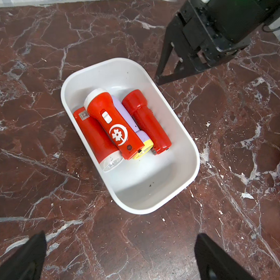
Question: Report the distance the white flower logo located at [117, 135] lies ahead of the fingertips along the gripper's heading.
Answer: The white flower logo located at [117, 135] is 187 mm ahead.

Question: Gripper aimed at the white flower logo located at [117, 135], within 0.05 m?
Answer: yes

